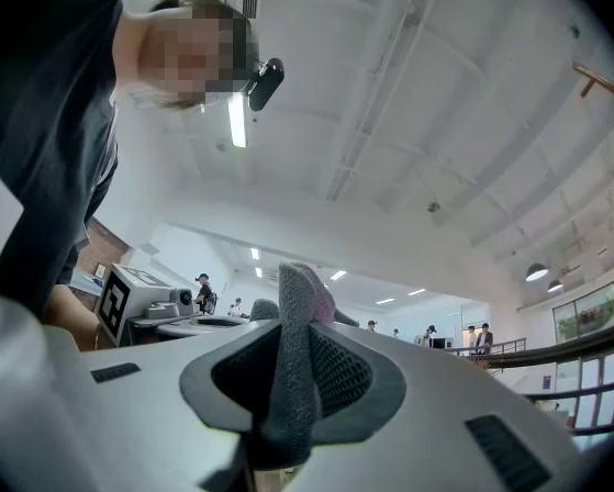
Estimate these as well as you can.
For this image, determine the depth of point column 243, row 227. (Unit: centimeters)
Approx. 259.8 cm.
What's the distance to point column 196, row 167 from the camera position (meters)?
Approx. 2.537 m.
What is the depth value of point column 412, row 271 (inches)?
Approx. 114.7 in.
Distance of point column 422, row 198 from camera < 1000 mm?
No.
